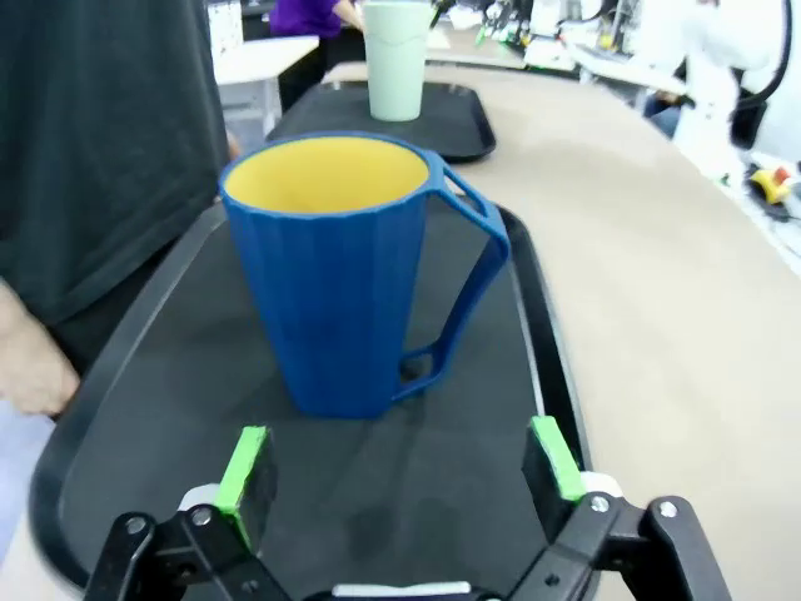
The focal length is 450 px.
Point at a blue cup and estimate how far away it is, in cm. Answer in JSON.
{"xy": [338, 306], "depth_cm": 15.4}
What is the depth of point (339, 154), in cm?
18.1
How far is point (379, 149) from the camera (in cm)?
17.4
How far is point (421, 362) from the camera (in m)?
0.24
